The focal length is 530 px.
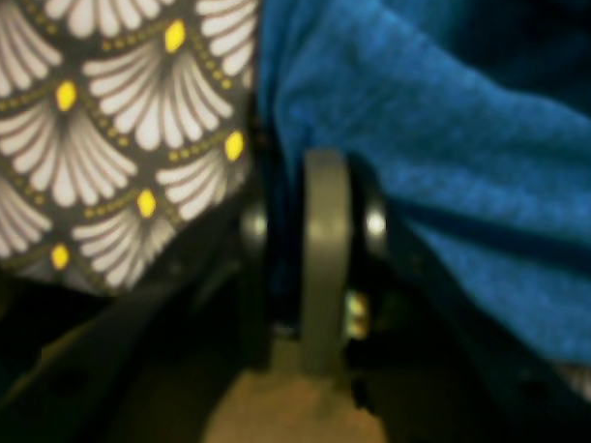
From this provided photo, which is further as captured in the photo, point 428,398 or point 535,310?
point 535,310

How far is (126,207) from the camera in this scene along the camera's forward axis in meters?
0.127

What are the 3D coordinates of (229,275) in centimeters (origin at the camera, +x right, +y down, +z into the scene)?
(-1.1, 0.9, 8.9)

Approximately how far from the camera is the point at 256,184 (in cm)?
10.5

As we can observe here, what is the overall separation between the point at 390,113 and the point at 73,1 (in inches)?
2.81

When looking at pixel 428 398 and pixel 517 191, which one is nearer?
pixel 428 398

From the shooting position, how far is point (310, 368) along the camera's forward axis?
108 mm

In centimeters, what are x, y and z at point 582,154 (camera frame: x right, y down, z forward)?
(6.3, -1.5, 11.5)

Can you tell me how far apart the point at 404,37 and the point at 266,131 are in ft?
0.115

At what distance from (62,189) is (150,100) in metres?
0.031

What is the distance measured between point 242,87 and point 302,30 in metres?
0.019

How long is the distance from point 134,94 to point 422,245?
0.235ft

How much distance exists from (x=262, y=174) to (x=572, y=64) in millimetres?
78

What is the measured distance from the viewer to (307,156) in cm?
10.5

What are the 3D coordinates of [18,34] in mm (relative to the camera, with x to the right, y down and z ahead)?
(-60, -41, 114)

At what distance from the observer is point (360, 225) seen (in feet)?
0.319

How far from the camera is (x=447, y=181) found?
0.384 ft

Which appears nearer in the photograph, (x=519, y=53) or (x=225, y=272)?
(x=225, y=272)

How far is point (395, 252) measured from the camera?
90mm

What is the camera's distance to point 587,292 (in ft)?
0.416

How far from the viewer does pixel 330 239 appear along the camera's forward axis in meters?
0.095
